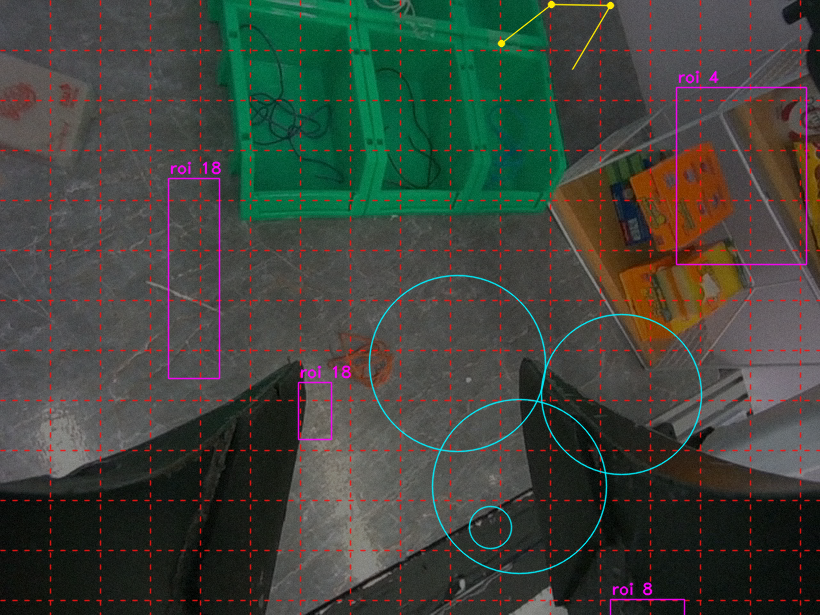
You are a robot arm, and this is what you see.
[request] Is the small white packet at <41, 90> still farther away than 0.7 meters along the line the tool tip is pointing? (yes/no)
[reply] no
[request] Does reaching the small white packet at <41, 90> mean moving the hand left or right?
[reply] left
